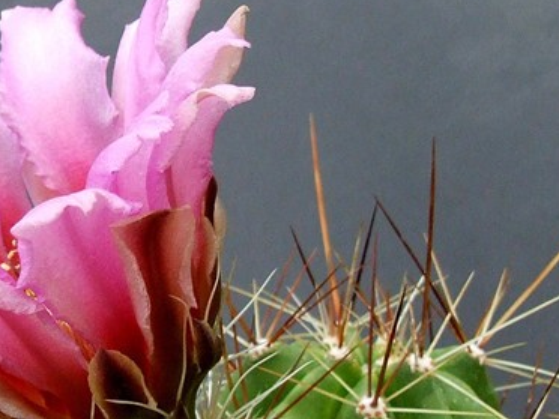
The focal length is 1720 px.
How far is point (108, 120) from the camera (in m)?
0.203
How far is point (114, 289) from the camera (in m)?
0.202
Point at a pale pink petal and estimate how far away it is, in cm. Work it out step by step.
Position in the image: (53, 93)
Opposite edges: (36, 9), (72, 191)
Size in the image = √((72 − 36)² + (191 − 9)²) = 186 px
True size ≈ 2.2 cm
Distance from the camera = focal length × true size ÷ size in the image = 1720 × 2.2 ÷ 186 = 20.3 cm
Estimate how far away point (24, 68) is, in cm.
20.1
